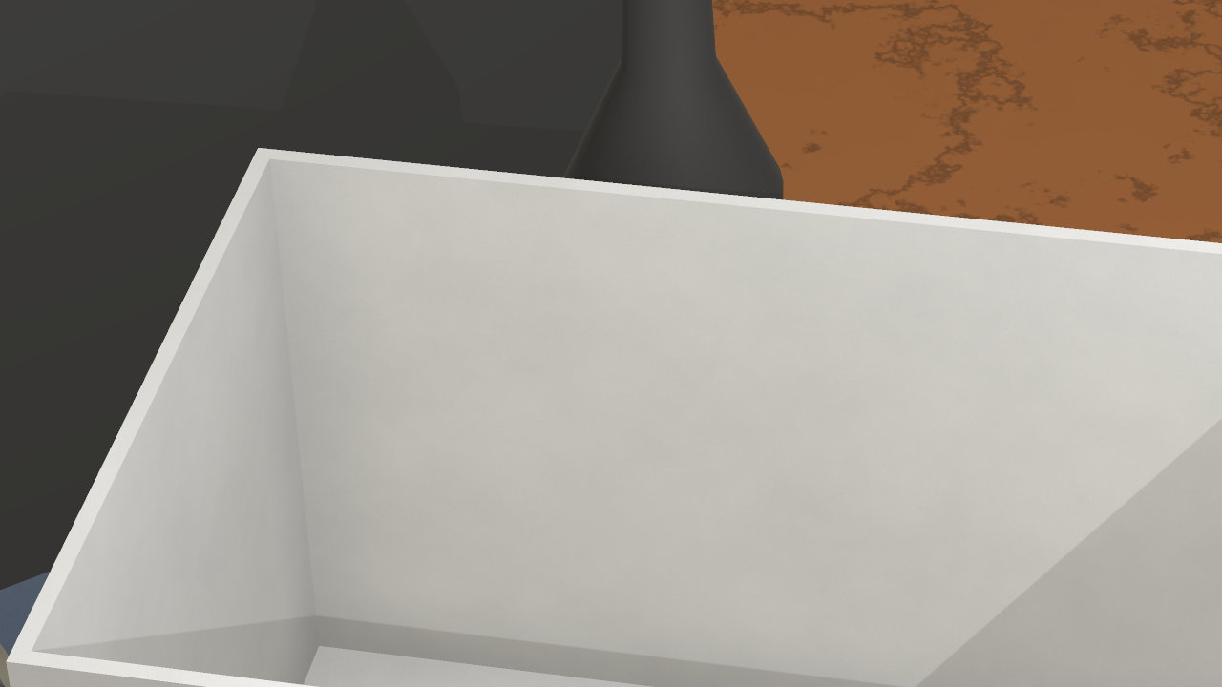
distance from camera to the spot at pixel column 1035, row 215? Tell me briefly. It's roughly 3.11 meters from the lens.
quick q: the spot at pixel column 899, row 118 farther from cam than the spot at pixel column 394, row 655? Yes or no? Yes.
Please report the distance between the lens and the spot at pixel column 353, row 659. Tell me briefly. About 1.52 meters from the camera.
